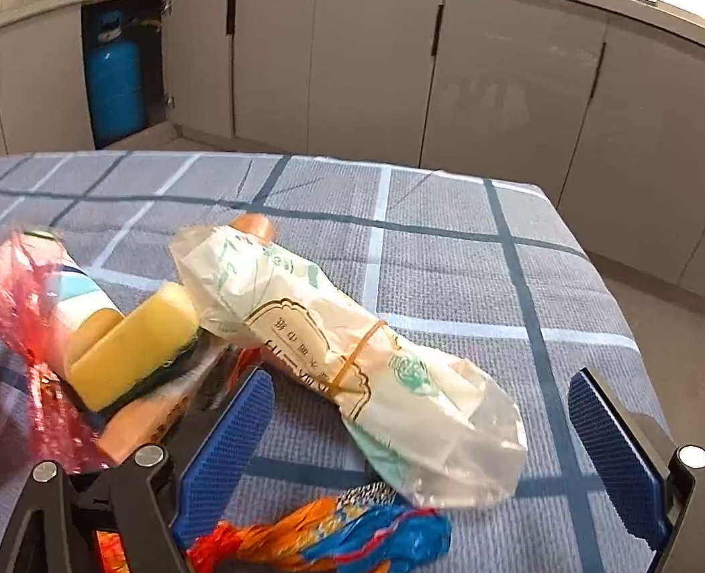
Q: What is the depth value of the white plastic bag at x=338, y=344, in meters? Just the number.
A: 0.152
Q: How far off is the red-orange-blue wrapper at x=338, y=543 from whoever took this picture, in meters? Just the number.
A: 0.128
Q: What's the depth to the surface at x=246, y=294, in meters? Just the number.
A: 0.150
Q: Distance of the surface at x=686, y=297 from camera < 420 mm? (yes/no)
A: no
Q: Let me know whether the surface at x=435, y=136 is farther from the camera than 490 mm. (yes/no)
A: yes
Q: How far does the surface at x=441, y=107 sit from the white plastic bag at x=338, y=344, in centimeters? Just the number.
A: 106.0
